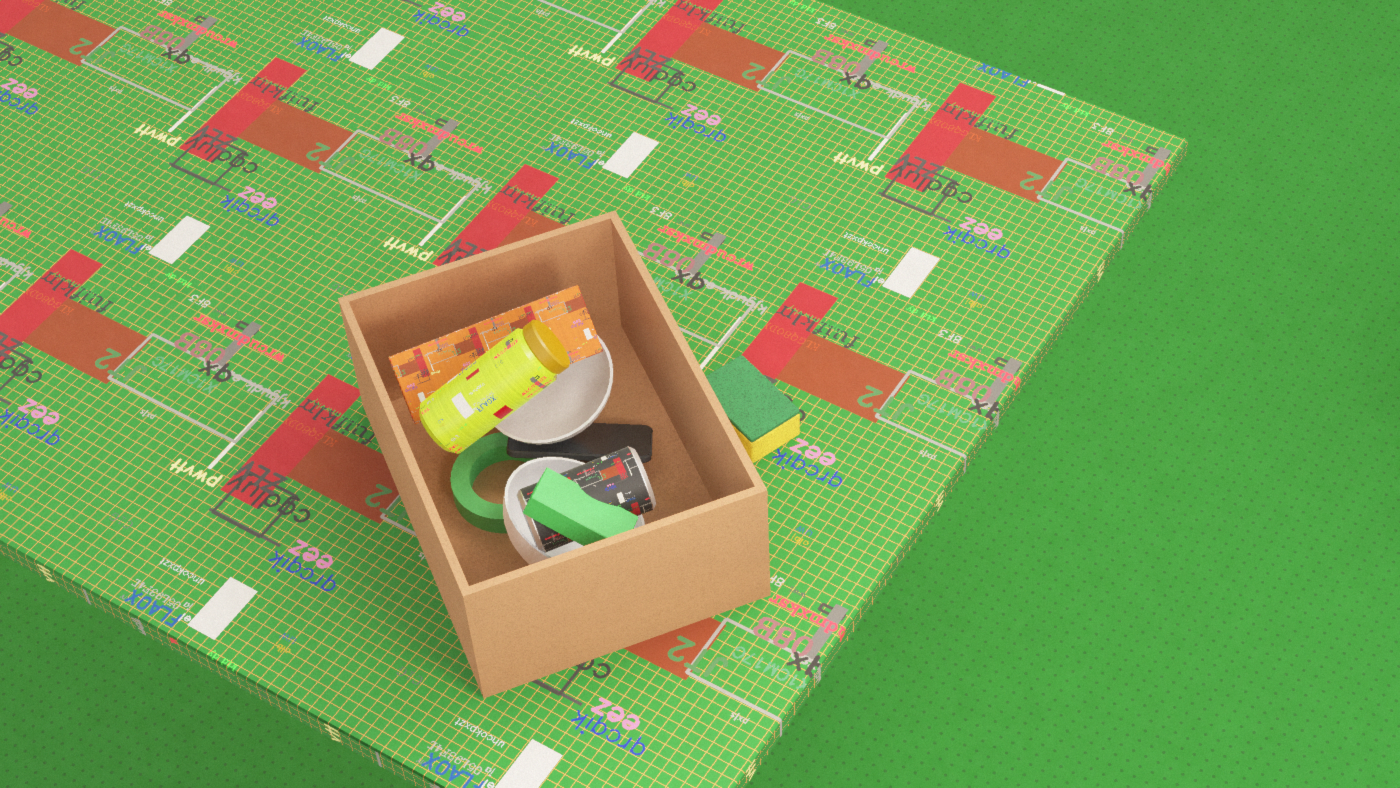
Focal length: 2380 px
Does the surface at (965, 119) appear deeper in the image than the jar at (493, 387)? Format: JSON
Answer: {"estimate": true}
Does the surface at (886, 126) appear deeper in the image than the box at (575, 511)? Format: JSON
Answer: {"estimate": true}
Does the surface at (625, 462) appear deeper in the image than the surface at (41, 149)? Format: JSON
Answer: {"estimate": false}
Does the surface at (999, 781) appear deeper in the image than the sponge at (754, 407)? Format: JSON
Answer: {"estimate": true}
Range to the surface at (658, 476), in cm? Format: JSON
Answer: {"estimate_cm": 245}
Estimate, in the real 3D scene, the distance from the surface at (658, 476) to the surface at (423, 769). Give it in cm. Format: JSON
Answer: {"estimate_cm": 40}
How far does the camera sit from the surface at (423, 769), in cm? Format: JSON
Answer: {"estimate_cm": 224}
Measure the straight-line distance from the sponge at (754, 407) to the surface at (965, 119). Give it in cm. Format: JSON
Answer: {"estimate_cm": 53}
